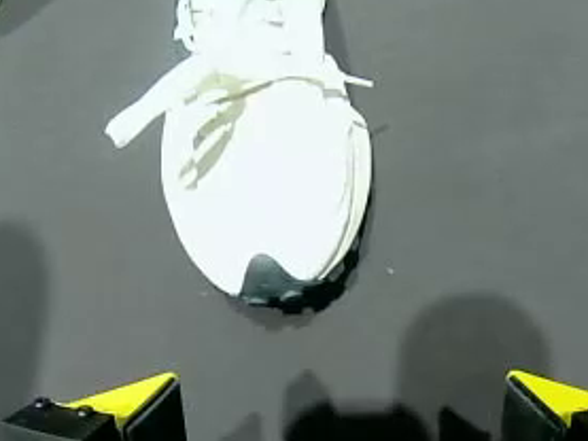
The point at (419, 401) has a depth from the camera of 19.1 cm.
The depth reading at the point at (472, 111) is 24.5 cm.
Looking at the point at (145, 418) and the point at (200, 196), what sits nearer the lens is the point at (145, 418).
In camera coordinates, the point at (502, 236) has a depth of 21.2 cm.
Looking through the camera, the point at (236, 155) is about 19.8 cm away.
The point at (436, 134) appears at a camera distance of 24.4 cm.
